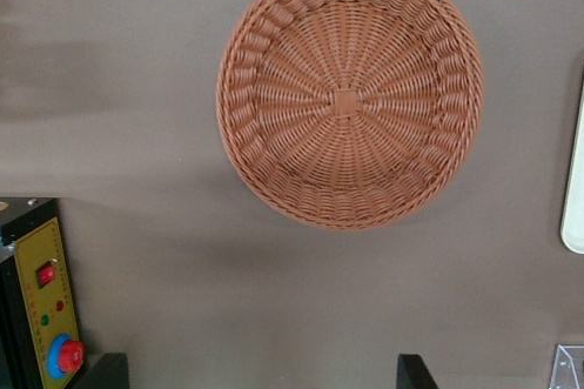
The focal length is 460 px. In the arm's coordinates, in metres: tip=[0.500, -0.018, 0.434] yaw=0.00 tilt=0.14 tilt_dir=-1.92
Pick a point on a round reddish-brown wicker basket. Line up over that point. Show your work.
Round reddish-brown wicker basket: pixel (350, 91)
Spot straight below the gripper: (303, 159)
Gap right in the picture ≈ 0.056 m
Gap up in the picture ≈ 0.081 m
Picture right, in the arm's axes = (cos(yaw), sin(yaw)) = (cos(0.00), sin(0.00)) = (1.000, 0.000)
Picture up, in the arm's axes = (-sin(yaw), cos(yaw)) = (0.000, 1.000)
Move = gap right × picture right + gap up × picture up = 0.056 × (1.000, 0.000) + 0.081 × (0.000, 1.000) = (0.056, 0.081) m
Target = tip + move = (0.500, -0.018) + (0.056, 0.081) = (0.556, 0.063) m
Length of the move = √(0.056² + 0.081²) = 0.098 m
Lined up before moving (within 0.02 m)? 0.098 ≥ 0.02, so no
